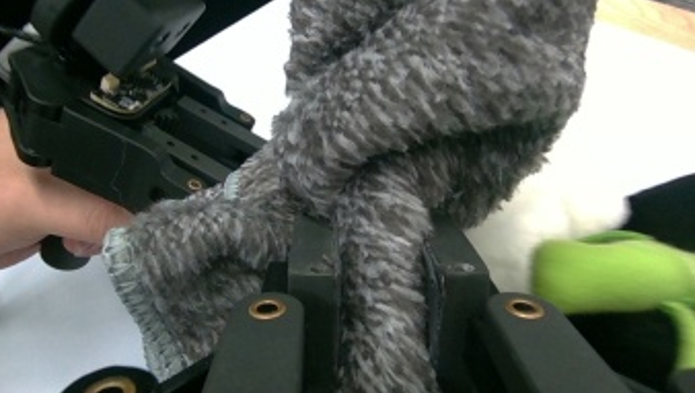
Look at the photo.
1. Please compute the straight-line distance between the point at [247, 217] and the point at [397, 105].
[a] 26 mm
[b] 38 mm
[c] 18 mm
b
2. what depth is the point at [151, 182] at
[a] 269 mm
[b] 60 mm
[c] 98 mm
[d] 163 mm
d
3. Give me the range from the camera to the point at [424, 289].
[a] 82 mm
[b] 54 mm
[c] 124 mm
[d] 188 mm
a
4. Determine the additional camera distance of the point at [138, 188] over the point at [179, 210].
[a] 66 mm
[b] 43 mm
a
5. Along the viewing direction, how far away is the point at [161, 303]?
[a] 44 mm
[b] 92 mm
b
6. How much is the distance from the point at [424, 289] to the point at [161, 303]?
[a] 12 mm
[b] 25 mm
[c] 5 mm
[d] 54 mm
d
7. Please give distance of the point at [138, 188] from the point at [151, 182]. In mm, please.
7 mm
